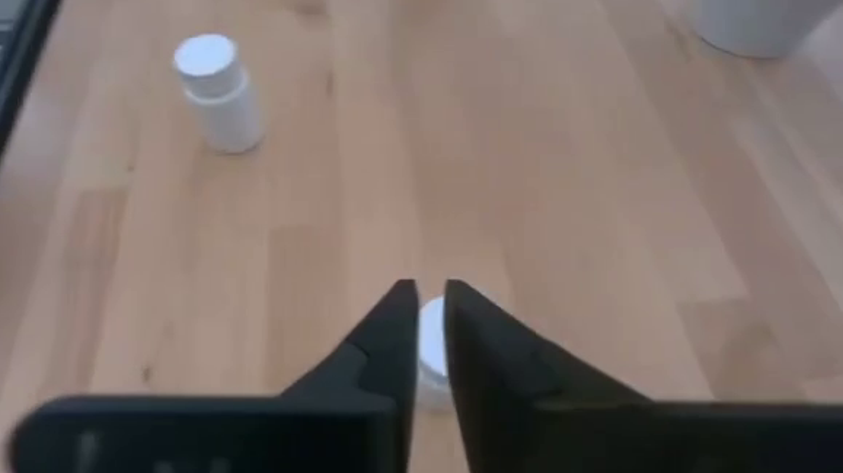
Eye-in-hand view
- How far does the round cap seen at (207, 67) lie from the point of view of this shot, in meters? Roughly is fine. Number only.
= 0.27
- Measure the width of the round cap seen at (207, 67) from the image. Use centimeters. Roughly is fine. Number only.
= 3
